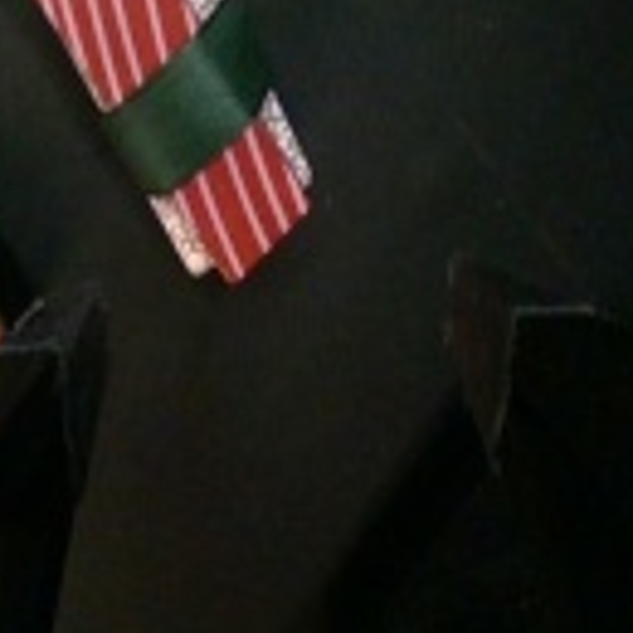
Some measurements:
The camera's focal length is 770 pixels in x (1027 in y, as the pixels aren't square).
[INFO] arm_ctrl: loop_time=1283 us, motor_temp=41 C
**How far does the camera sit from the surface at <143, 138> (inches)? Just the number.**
6.6

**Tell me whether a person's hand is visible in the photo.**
No

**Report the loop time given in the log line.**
1283 us

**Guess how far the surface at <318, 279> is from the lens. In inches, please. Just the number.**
8.8

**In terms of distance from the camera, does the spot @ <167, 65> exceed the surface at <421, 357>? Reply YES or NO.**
NO

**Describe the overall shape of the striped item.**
A long, narrow strip

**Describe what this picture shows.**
A red and white striped item with a dark green band around it lies on a dark surface, with two dark gripper fingers at the sides.

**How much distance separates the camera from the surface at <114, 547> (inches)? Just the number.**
9.0

